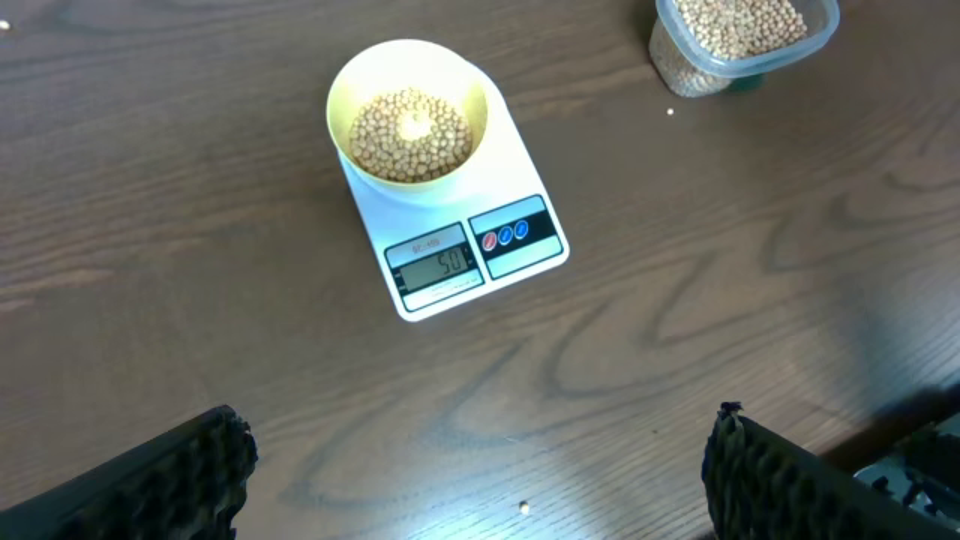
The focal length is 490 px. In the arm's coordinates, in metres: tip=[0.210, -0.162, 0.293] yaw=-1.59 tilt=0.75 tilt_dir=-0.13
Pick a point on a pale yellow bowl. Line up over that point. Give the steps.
Pale yellow bowl: at (401, 65)
Spot straight below the gripper: (440, 422)
Gap right in the picture ≈ -0.042 m
Gap up in the picture ≈ 0.266 m
Picture right, in the arm's axes = (cos(yaw), sin(yaw)) = (cos(-1.59), sin(-1.59)) = (-0.019, -1.000)
Picture up, in the arm's axes = (-sin(yaw), cos(yaw)) = (1.000, -0.019)
Move = gap right · picture right + gap up · picture up = -0.042 · (-0.019, -1.000) + 0.266 · (1.000, -0.019) = (0.267, 0.037) m
Goal = tip + move = (0.210, -0.162) + (0.267, 0.037) = (0.477, -0.125) m
Length of the move = √(0.267² + 0.037²) = 0.270 m
Lined up before moving (within 0.02 m)? 0.270 ≥ 0.02, so no
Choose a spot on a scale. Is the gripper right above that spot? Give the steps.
Scale: at (465, 234)
Spot straight below the gripper: (440, 422)
Gap right in the picture ≈ 0.015 m
Gap up in the picture ≈ 0.147 m
Picture right, in the arm's axes = (cos(yaw), sin(yaw)) = (cos(-1.59), sin(-1.59)) = (-0.019, -1.000)
Picture up, in the arm's axes = (-sin(yaw), cos(yaw)) = (1.000, -0.019)
Move = gap right · picture right + gap up · picture up = 0.015 · (-0.019, -1.000) + 0.147 · (1.000, -0.019) = (0.147, -0.018) m
Goal = tip + move = (0.210, -0.162) + (0.147, -0.018) = (0.357, -0.180) m
Length of the move = √(0.147² + (-0.018)²) = 0.148 m
Lined up (within 0.02 m)? 0.148 ≥ 0.02, so no
